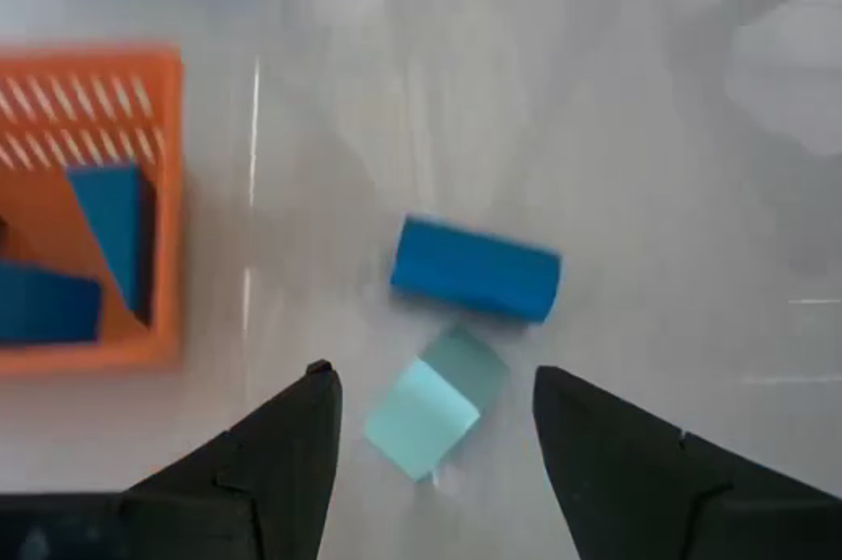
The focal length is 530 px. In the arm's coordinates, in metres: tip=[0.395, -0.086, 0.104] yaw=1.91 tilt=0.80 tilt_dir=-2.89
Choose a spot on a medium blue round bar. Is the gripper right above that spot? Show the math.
Medium blue round bar: at (477, 273)
Where the gripper would land: (398, 456)
Gap right in the image ≈ 0.028 m
Gap up in the image ≈ 0.065 m
Image right, in the arm's axes = (cos(yaw), sin(yaw)) = (cos(1.91), sin(1.91)) = (-0.333, 0.943)
Image up, in the arm's axes = (-sin(yaw), cos(yaw)) = (-0.943, -0.333)
Move = gap right × image right + gap up × image up = 0.028 × (-0.333, 0.943) + 0.065 × (-0.943, -0.333) = (-0.071, 0.005) m
Goal = tip + move = (0.395, -0.086) + (-0.071, 0.005) = (0.324, -0.081) m
Length of the move = √((-0.071)² + 0.005²) = 0.071 m
Lined up (within 0.02 m)? 0.071 ≥ 0.02, so no
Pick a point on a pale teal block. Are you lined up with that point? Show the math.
Pale teal block: at (421, 418)
Where the gripper would land: (398, 456)
Gap right in the image ≈ 0.007 m
Gap up in the image ≈ 0.012 m
Image right, in the arm's axes = (cos(yaw), sin(yaw)) = (cos(1.91), sin(1.91)) = (-0.333, 0.943)
Image up, in the arm's axes = (-sin(yaw), cos(yaw)) = (-0.943, -0.333)
Move = gap right × image right + gap up × image up = 0.007 × (-0.333, 0.943) + 0.012 × (-0.943, -0.333) = (-0.014, 0.003) m
Goal = tip + move = (0.395, -0.086) + (-0.014, 0.003) = (0.381, -0.083) m
Length of the move = √((-0.014)² + 0.003²) = 0.014 m
Lined up (within 0.02 m)? 0.014 < 0.02, so yes
